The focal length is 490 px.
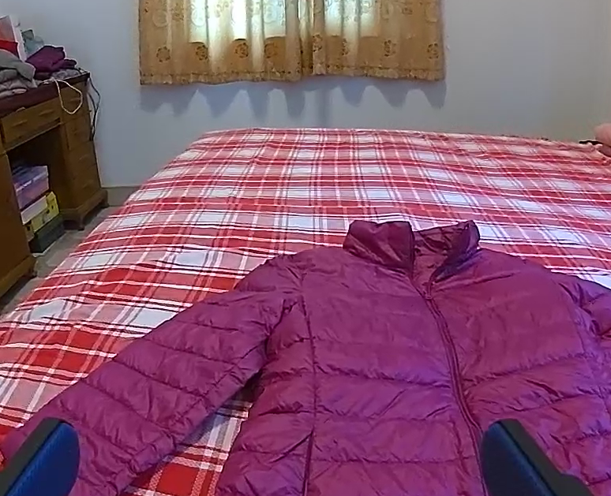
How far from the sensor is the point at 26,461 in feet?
0.271

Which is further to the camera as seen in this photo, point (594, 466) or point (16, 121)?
point (16, 121)

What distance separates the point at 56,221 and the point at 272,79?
4.250 feet

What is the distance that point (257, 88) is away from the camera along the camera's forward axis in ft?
7.711

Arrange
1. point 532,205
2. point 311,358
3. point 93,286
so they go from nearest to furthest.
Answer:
point 311,358 < point 93,286 < point 532,205

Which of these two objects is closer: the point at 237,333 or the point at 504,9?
the point at 237,333

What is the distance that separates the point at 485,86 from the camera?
7.335ft

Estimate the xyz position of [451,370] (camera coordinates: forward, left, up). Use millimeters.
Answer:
(468, -150, -122)

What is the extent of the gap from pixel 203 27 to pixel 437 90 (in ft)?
3.905

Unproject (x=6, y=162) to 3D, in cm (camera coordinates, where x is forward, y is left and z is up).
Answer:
(167.6, 119.7, 36.4)

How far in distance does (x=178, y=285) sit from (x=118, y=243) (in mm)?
208

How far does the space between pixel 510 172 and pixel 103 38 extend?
212.6 centimetres

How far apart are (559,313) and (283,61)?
2.014 metres

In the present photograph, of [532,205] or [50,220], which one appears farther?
[50,220]

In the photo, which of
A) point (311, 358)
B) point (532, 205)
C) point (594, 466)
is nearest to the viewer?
point (594, 466)

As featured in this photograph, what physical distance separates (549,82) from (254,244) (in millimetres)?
2121

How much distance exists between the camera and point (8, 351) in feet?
1.661

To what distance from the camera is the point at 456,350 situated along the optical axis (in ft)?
1.623

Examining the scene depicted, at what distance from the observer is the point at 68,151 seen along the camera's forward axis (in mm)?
2178

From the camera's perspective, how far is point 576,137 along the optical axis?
2275 mm

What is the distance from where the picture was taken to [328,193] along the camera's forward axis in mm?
1001

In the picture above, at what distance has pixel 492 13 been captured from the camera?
6.788 feet

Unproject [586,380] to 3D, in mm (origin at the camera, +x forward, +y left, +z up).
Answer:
(411, -281, -126)
